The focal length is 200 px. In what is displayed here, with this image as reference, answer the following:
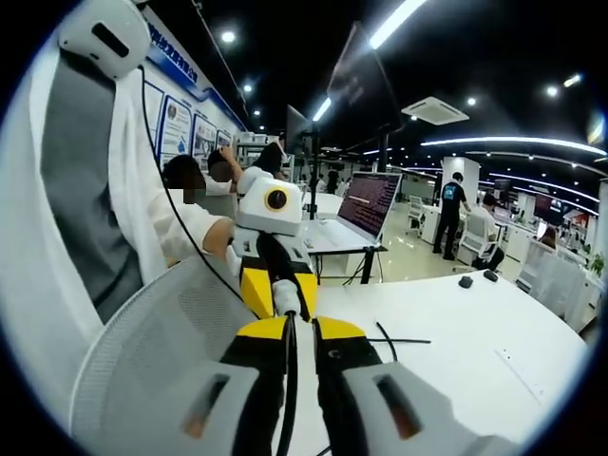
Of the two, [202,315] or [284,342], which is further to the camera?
[202,315]

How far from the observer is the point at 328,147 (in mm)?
4887

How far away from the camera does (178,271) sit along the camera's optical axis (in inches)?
9.40

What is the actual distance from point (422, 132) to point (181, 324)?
5970 mm

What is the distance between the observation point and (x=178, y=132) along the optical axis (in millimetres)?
1855

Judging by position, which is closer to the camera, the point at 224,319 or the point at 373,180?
the point at 224,319

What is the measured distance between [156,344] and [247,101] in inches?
198.68

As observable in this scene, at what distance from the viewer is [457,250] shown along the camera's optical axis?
9.889ft

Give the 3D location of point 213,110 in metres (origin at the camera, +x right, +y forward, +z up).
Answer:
(-1.565, 2.773, 2.073)

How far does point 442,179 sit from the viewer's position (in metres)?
4.937

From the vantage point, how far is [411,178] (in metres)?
5.289

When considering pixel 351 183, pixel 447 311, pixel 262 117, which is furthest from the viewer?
pixel 262 117

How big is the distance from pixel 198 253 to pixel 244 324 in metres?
0.162

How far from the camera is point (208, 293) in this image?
28.3 centimetres

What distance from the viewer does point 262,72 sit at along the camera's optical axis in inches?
105.82

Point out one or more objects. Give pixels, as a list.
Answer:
- cable (290, 388)

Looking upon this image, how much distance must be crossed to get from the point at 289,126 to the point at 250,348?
60.88 inches

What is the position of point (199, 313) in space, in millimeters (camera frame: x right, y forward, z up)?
(-152, 249, -121)
